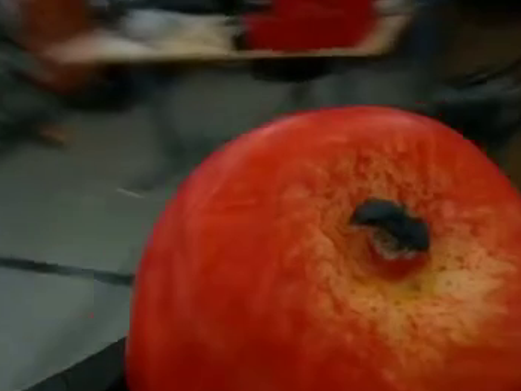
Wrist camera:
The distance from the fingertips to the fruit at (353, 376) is 0.05 m.
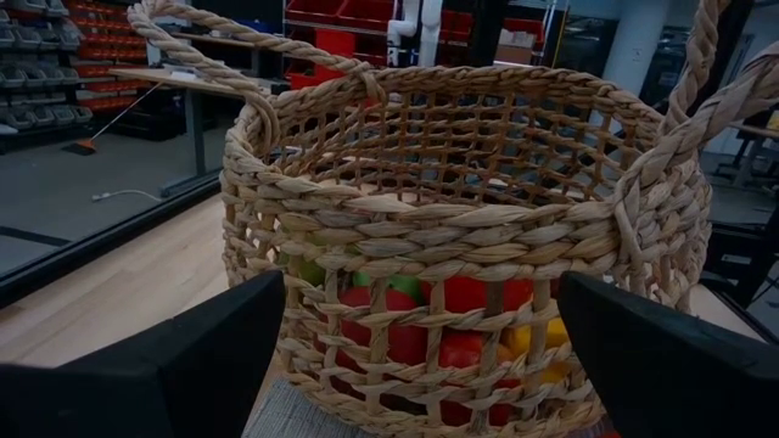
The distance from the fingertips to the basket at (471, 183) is 0.31 m.
